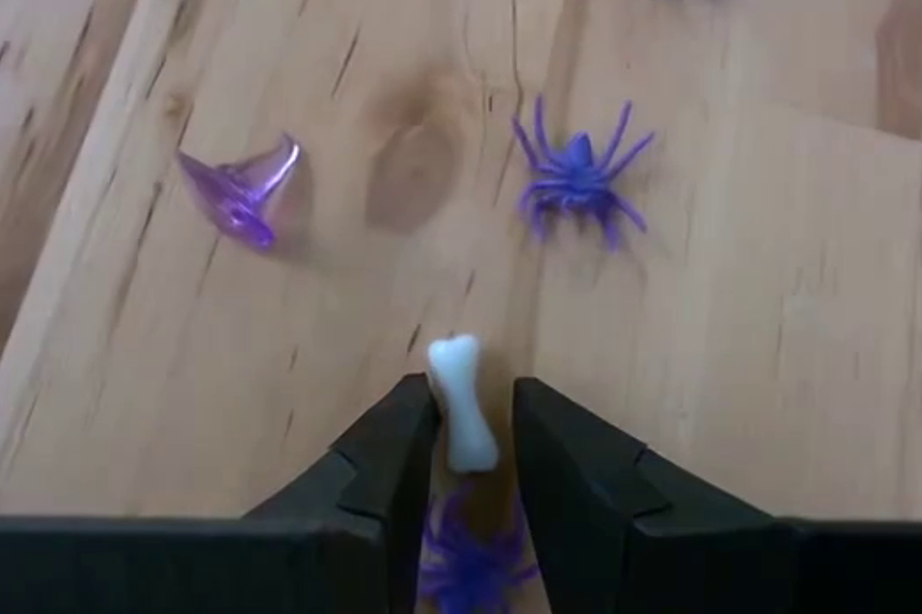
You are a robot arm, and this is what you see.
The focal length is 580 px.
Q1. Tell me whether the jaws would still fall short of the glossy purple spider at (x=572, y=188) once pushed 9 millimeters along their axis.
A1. yes

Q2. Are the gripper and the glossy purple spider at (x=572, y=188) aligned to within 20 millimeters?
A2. no

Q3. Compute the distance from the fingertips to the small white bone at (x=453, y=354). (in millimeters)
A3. 11 millimeters

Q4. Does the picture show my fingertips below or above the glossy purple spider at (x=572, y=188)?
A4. below

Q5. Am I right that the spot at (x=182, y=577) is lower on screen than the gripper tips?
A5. yes

